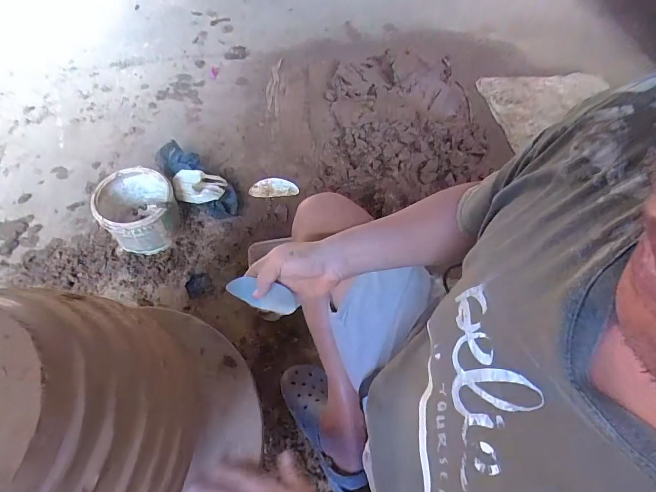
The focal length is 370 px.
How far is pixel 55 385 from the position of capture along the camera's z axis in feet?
0.82

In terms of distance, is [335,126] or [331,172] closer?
[331,172]

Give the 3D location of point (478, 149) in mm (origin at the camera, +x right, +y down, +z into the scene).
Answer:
(382, -246, 936)

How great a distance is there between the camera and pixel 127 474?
11.07 inches

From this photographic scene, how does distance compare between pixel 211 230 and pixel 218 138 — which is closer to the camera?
pixel 211 230

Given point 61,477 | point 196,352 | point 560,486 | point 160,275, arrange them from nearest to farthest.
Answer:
point 560,486
point 61,477
point 196,352
point 160,275

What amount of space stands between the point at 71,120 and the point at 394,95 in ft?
3.23

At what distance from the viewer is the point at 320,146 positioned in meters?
1.22

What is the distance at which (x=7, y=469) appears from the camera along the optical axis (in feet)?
0.72

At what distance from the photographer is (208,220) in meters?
1.00

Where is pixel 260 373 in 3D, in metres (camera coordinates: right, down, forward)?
(-0.150, 0.285, 0.820)

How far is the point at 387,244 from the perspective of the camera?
1.617ft

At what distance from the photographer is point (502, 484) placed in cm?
20.6

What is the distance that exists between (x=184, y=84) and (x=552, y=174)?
1288 mm

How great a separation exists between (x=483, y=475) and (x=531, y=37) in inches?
59.41

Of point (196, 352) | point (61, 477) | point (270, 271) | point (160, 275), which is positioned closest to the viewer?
point (61, 477)

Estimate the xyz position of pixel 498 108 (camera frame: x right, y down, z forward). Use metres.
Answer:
(0.566, -0.456, 1.221)

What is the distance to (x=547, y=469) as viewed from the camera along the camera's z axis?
7.25 inches

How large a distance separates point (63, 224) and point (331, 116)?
2.682 feet

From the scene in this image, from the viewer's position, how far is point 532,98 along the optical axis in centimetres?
124.7

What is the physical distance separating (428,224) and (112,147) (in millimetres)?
1006

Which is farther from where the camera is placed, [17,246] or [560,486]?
[17,246]

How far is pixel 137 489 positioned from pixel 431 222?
424 millimetres
